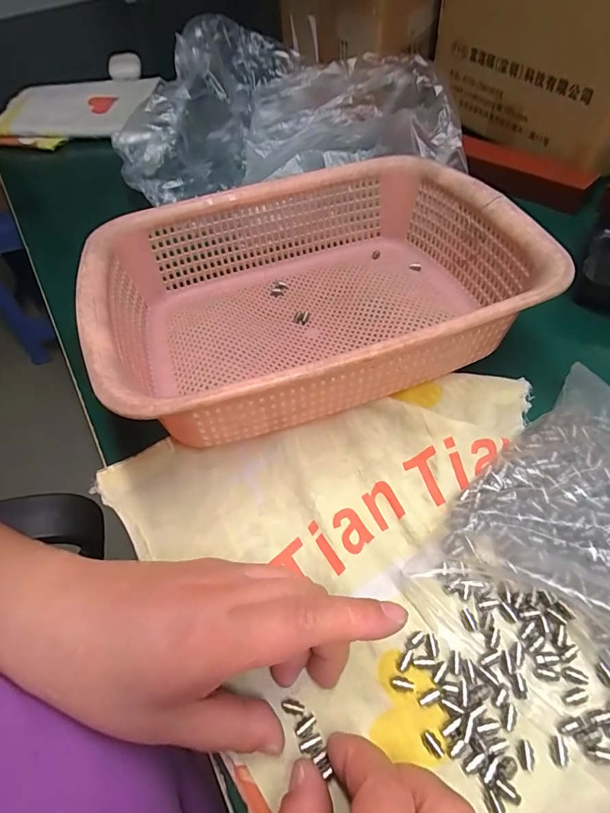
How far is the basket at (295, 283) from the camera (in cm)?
31.3
